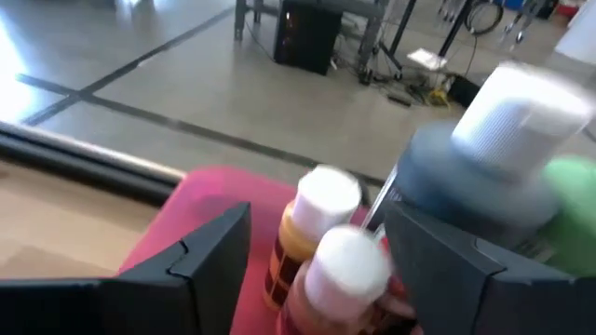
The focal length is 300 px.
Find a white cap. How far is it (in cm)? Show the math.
Position in the image: (348, 273)
Opposite edges: (313, 260), (384, 290)
Span in pixels = sqrt((384 - 313)**2 + (290 - 260)**2) = 77 px
Real span ~ 2.6 cm
Depth = focal length * real span / span in pixels = 300 * 2.6 / 77 = 10.1 cm
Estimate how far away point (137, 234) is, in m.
0.203
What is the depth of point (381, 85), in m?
2.572
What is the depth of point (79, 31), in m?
2.267
